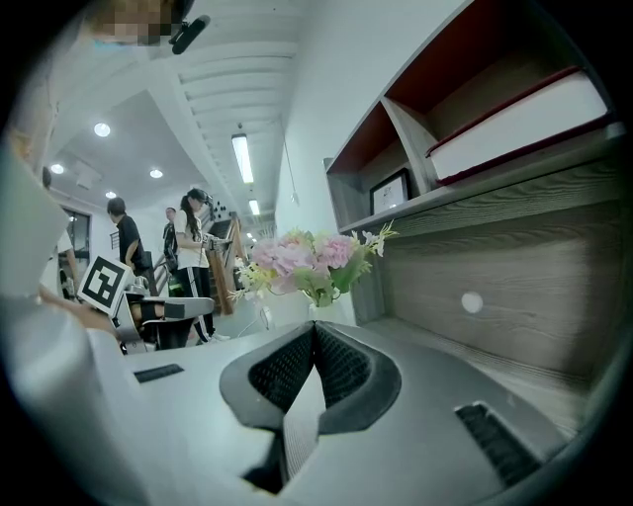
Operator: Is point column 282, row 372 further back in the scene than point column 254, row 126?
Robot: no
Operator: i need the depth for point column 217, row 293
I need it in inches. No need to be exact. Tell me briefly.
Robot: That's 78 inches.
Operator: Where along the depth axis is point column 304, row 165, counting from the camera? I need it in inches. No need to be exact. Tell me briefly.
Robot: About 43 inches from the camera.
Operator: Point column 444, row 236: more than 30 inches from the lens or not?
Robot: no
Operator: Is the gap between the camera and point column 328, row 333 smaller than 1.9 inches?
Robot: no
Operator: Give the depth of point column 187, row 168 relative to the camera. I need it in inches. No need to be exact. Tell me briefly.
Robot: 88 inches.
